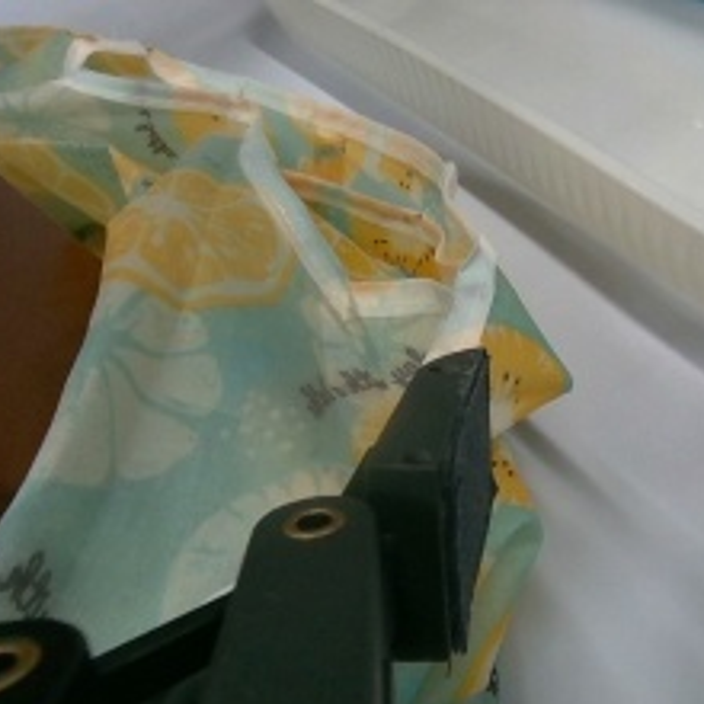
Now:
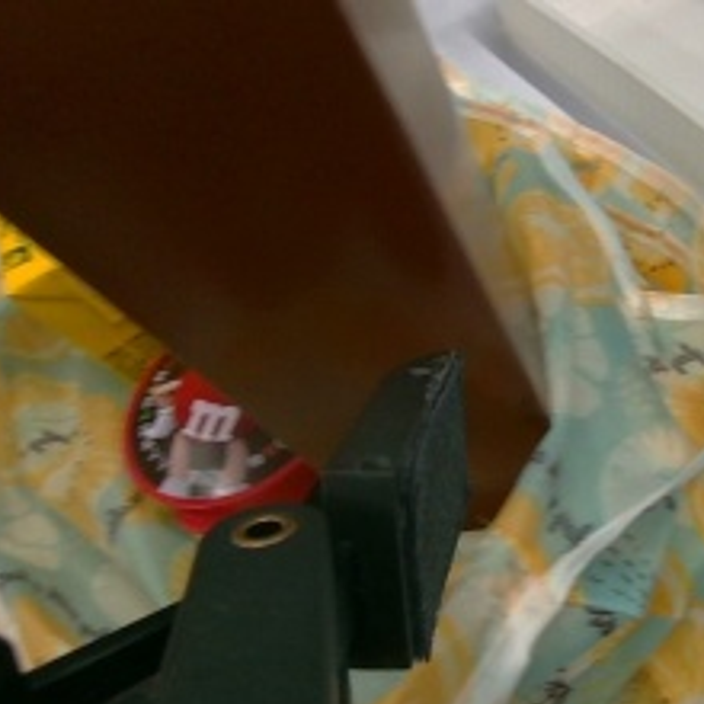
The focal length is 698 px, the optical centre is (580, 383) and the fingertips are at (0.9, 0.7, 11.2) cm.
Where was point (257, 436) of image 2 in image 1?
out of view
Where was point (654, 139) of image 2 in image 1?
[431, 111]
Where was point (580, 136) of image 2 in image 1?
[319, 115]
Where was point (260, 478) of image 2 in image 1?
out of view
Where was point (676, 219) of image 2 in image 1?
[429, 195]
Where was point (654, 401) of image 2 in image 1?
[306, 434]
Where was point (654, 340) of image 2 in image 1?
[368, 348]
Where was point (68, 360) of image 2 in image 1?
out of view
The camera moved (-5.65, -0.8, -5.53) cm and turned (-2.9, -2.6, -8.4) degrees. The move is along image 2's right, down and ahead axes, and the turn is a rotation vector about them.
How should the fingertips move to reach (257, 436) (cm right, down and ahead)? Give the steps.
Same point in image 1: out of view, so can't triangulate
Estimated depth ~ 16.8 cm
Right of the camera = (x - centre x) * depth / focal length = (257 - 580) * 16.8 / 698 = -7.8 cm
Down from the camera = (y - centre y) * depth / focal length = (436 - 383) * 16.8 / 698 = 1.3 cm
From the fingertips = (right, down, depth) - fingertips = (-7.8, 1.3, 16.8) - (0.9, 0.7, 11.2) = (-8.7, 0.6, 5.6) cm
Would closing now pinch that exact spot? no
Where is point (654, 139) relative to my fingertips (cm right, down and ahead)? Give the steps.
Same point in image 1: (431, 111)
Lens distortion: small
With the camera's turn undone = (431, 111) rotated by (2.9, 2.6, 8.4) degrees = (505, 55)
Parallax in x = 505 - 654 = -149 px
Pixels from centre = 505 - 580 = -75 px
Depth = (focal length * move right - pixels from centre * move ahead) / parallax = (698 * (-5.65) - (-75) * (-5.53)) / (-149) = (-3943.7 - 414.75) / (-149) = -4358.45 / (-149) = 29.3 cm
Right of the camera = (x - centre x) * depth / focal length = (654 - 580) * 29.3 / 698 = 3.1 cm
Down from the camera = (y - centre y) * depth / focal length = (139 - 383) * 29.3 / 698 = -10.2 cm
From the fingertips = (right, down, depth) - fingertips = (3.1, -10.2, 29.3) - (0.9, 0.7, 11.2) = (2.2, -10.9, 18.1) cm
Would closing now pinch that exact spot? no
